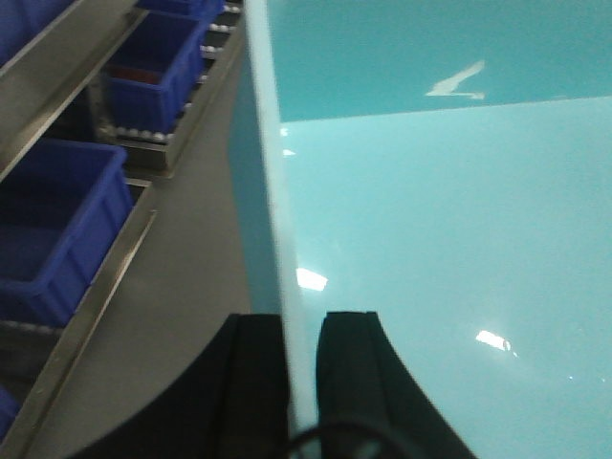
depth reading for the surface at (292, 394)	8.7cm.
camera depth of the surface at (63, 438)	100.7cm.
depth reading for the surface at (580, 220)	22.9cm.
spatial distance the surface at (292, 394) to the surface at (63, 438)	113.5cm.
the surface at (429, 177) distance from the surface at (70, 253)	93.8cm.
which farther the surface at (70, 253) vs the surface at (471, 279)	The surface at (70, 253).
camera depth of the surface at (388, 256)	21.4cm.
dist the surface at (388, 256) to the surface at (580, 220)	9.7cm.
